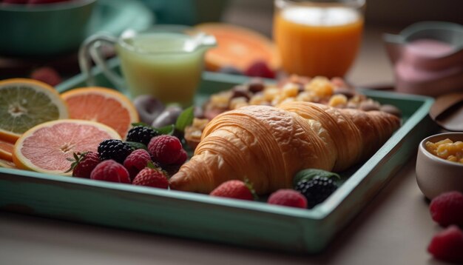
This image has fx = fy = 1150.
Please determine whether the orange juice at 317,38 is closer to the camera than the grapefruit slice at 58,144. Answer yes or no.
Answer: No
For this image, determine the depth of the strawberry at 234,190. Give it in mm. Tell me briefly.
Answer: Depth: 700 mm.
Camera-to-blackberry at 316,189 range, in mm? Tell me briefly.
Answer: About 704 mm from the camera.
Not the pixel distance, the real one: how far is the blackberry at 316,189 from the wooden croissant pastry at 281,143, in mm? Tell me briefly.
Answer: I'd say 48 mm.
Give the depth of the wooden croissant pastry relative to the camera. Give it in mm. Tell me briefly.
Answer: Maybe 738 mm.
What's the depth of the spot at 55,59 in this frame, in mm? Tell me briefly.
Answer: It's roughly 1002 mm from the lens.
